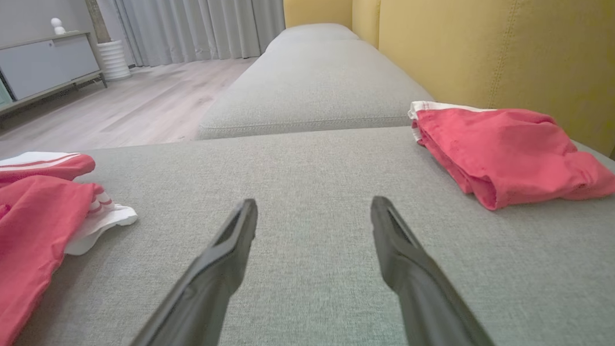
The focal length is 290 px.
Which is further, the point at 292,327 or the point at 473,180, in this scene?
the point at 473,180

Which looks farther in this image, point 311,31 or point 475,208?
point 311,31

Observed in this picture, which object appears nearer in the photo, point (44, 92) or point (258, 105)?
point (258, 105)

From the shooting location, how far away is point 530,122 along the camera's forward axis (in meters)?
0.29

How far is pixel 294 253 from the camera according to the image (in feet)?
0.69

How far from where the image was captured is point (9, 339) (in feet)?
0.49

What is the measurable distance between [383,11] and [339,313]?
146.9cm

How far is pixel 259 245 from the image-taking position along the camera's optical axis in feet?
0.71

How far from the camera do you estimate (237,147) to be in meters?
0.39

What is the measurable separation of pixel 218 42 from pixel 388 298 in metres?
3.81

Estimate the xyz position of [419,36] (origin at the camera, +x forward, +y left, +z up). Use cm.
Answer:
(83.0, -32.3, 39.5)

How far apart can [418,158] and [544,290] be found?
17.7 cm

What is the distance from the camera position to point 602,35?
0.43 metres

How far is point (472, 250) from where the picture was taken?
202 millimetres

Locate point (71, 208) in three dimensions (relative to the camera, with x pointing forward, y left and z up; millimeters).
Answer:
(223, 187, -28)

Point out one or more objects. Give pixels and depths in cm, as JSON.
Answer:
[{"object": "folded red cloth", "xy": [510, 149], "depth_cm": 26.0}]

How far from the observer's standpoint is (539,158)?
0.866 feet

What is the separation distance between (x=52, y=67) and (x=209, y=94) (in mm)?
1199
